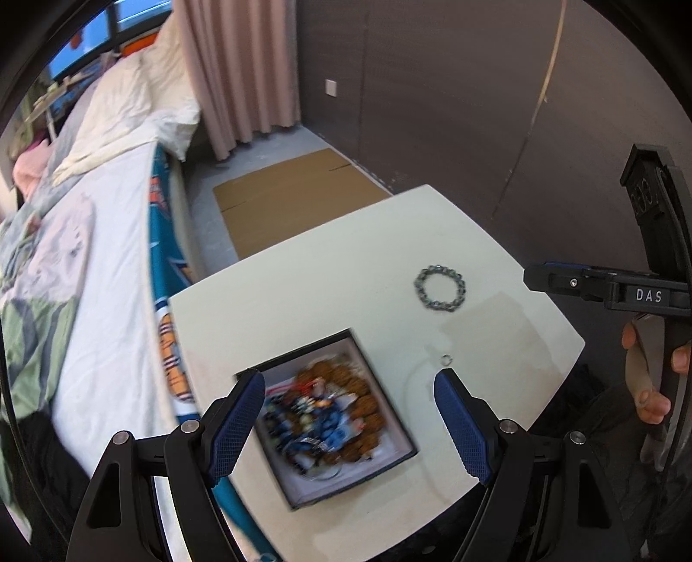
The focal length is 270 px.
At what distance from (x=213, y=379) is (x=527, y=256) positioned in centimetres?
80.7

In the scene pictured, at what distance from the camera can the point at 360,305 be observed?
0.296 meters

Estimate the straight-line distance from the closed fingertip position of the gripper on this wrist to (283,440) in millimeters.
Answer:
123

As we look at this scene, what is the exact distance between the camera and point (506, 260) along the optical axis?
1.094ft

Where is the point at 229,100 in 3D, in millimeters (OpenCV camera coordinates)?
(-638, -1085, 1035)

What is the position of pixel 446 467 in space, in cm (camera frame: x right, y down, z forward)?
(9.2, 15.7, 20.2)

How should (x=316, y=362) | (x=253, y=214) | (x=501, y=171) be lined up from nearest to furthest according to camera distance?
1. (x=316, y=362)
2. (x=501, y=171)
3. (x=253, y=214)

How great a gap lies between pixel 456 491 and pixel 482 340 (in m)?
0.167

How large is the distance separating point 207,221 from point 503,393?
118.5cm

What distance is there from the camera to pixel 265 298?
29.6cm

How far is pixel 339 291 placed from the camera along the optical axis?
304 millimetres

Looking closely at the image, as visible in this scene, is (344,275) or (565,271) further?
(344,275)

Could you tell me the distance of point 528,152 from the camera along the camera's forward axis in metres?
0.483

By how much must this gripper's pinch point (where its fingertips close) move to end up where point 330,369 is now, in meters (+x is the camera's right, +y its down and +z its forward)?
(-0.015, 0.026, 0.098)

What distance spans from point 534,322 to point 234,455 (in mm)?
350

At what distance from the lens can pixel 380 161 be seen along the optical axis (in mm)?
1058

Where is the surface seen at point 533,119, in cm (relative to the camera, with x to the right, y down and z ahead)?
(45.3, -44.0, 41.3)

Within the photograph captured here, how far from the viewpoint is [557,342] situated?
0.265 m

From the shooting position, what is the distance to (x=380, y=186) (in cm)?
113.9

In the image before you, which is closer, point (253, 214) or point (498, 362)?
point (498, 362)

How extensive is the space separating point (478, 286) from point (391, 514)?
0.279 metres

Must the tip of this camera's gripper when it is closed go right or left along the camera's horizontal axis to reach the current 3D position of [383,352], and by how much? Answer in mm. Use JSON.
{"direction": "right", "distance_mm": 37}

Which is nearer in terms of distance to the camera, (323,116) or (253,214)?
(253,214)

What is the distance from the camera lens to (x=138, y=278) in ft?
1.007

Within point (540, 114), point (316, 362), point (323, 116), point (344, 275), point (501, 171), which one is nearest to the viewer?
point (316, 362)

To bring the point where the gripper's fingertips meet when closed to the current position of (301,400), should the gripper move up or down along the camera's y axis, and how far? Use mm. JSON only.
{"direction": "down", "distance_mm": 49}

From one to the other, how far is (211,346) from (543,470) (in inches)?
11.66
